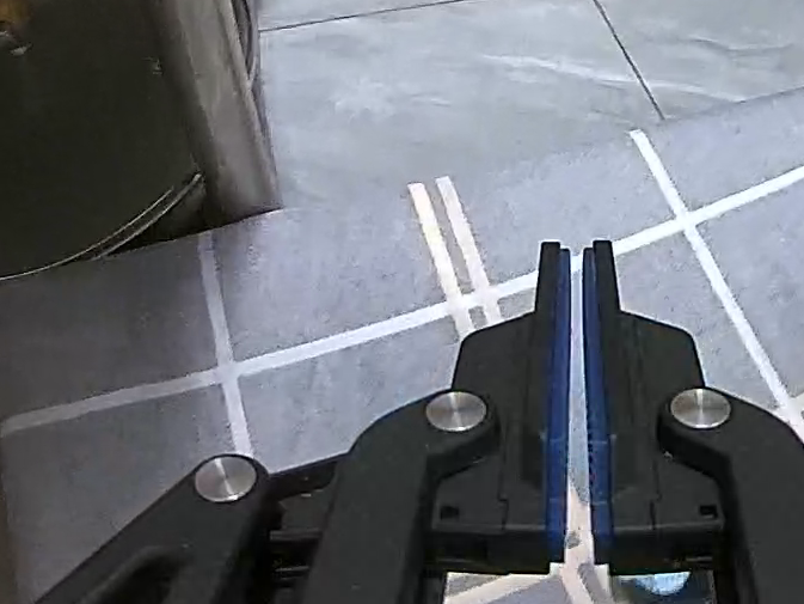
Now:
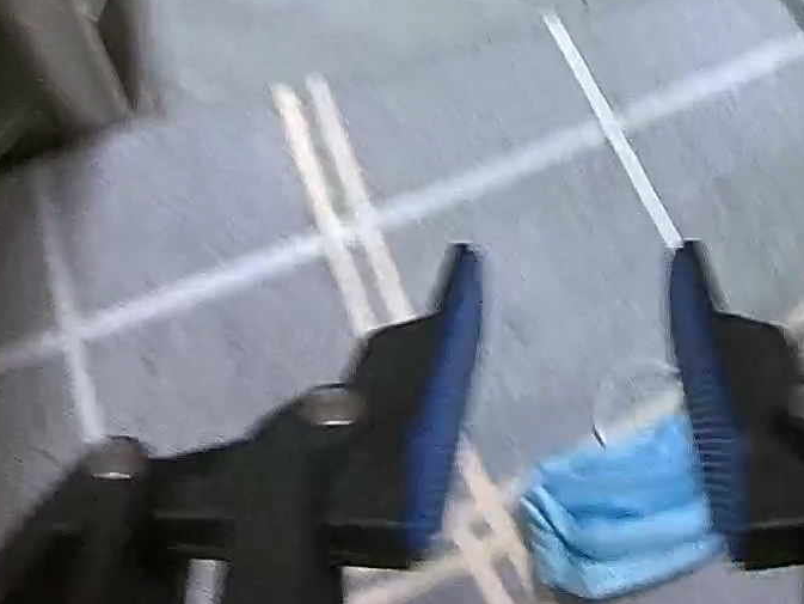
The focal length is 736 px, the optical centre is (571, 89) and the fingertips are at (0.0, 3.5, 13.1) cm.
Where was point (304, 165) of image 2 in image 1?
[433, 245]
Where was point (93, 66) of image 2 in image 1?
[256, 151]
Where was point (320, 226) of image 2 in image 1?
[447, 295]
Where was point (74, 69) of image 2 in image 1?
[241, 152]
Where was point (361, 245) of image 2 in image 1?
[481, 312]
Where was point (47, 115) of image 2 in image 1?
[204, 190]
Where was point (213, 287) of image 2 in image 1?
[354, 339]
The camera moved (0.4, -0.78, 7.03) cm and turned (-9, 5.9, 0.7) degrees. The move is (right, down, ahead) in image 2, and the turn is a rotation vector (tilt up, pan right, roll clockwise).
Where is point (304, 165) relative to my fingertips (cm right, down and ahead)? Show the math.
Match in image 1: (433, 245)
Lens distortion: too large to triangulate
Depth by eye ≈ 28.5 cm
Right of the camera ≈ -10.9 cm
Down from the camera ≈ 3.1 cm
From the fingertips = (right, down, depth) - fingertips = (-10.9, 3.1, 28.5) - (0.0, 3.5, 13.1) = (-10.9, -0.4, 15.4) cm
Between the fingers? no
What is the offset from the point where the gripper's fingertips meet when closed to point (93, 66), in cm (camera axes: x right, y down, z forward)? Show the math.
Match in image 1: (256, 151)
Lens distortion: too large to triangulate
Depth by eye ≈ 25.5 cm
Right of the camera ≈ -19.5 cm
Down from the camera ≈ -0.9 cm
From the fingertips = (right, down, depth) - fingertips = (-19.5, -0.9, 25.5) - (0.0, 3.5, 13.1) = (-19.5, -4.4, 12.4) cm
Between the fingers? no
